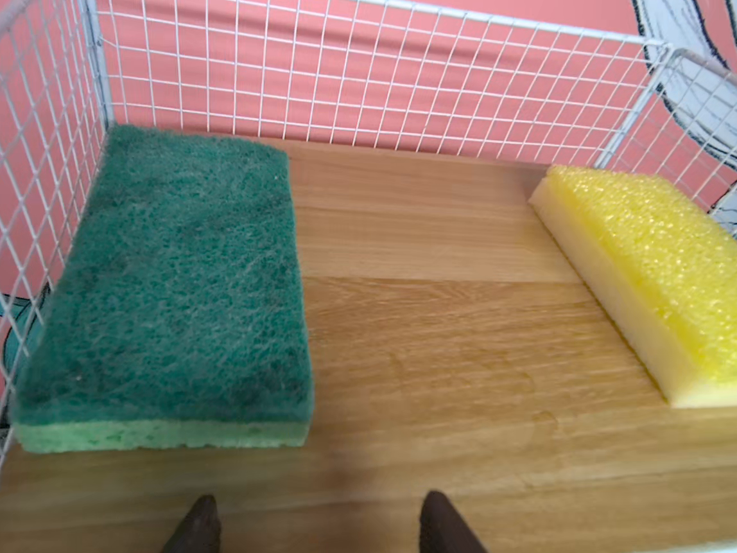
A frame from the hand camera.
**Question:** From the camera's view, does putting your hand on the right side of the yellow sponge @ (733,341) and pushing move the yellow sponge @ (733,341) toward the green sponge @ (168,359)?
**Answer:** yes

**Question:** Which side of the frame, left or right, would you cut away to lose the yellow sponge @ (733,341) while keeping the green sponge @ (168,359)?
**Answer:** right

